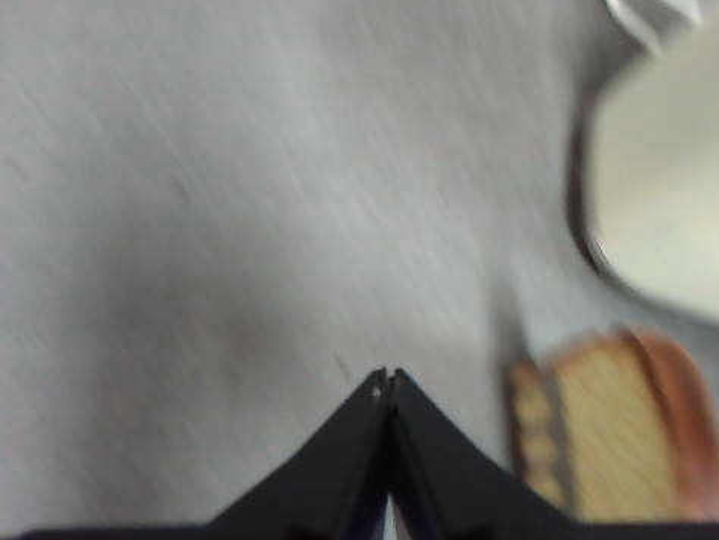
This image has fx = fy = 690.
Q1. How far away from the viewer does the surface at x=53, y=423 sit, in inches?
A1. 11.4 inches

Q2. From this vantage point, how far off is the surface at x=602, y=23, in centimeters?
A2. 48.3 centimeters

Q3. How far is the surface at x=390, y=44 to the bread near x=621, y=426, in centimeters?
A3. 26.6 centimeters

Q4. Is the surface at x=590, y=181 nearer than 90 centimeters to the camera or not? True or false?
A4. true

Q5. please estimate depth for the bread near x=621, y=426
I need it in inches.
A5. 10.0 inches

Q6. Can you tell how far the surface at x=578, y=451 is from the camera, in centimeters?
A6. 28.3 centimeters

